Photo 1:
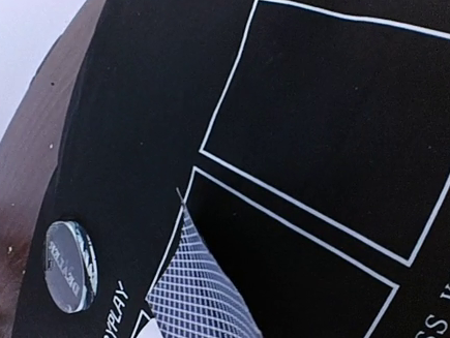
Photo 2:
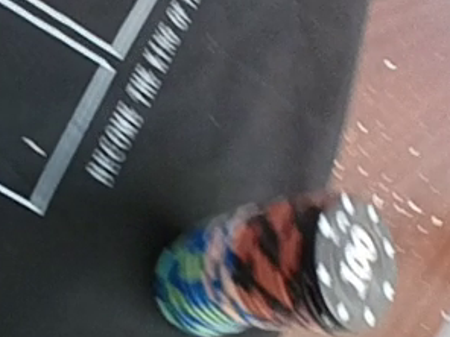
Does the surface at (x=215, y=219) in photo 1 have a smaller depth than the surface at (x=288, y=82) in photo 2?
Yes.

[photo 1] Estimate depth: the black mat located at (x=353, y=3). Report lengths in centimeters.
11.1 cm.

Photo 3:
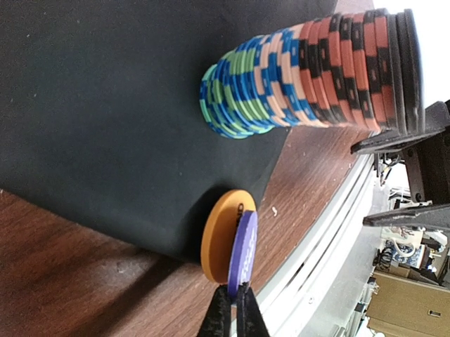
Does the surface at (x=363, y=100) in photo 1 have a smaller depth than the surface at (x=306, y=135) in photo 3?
Yes.

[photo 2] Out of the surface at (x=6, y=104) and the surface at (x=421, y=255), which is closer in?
The surface at (x=6, y=104).

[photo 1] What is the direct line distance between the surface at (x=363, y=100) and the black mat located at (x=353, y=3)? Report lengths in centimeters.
3.8 cm.

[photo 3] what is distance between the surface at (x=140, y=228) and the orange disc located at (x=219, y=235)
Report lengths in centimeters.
3.4 cm.

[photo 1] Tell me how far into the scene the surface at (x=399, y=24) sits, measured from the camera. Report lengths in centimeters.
9.9 cm.

